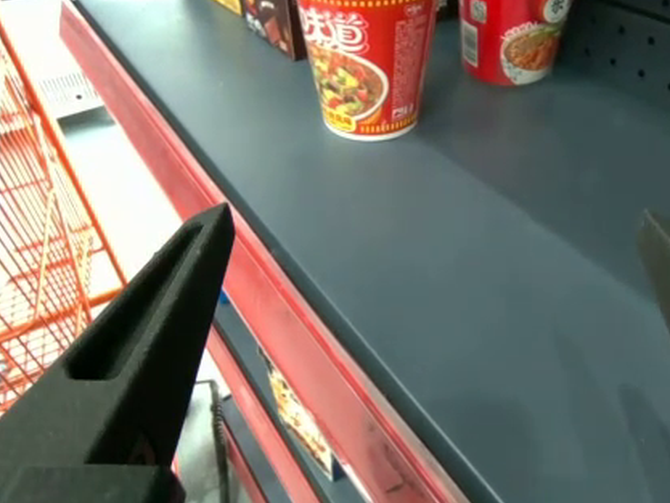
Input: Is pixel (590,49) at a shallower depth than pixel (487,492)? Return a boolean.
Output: false
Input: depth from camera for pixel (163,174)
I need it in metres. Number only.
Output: 0.401
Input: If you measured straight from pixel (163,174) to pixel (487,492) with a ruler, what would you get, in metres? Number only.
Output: 0.311
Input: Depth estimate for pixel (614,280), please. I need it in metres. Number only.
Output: 0.262
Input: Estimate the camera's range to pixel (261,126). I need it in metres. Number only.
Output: 0.389
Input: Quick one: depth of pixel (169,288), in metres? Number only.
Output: 0.099
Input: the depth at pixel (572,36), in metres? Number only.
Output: 0.403
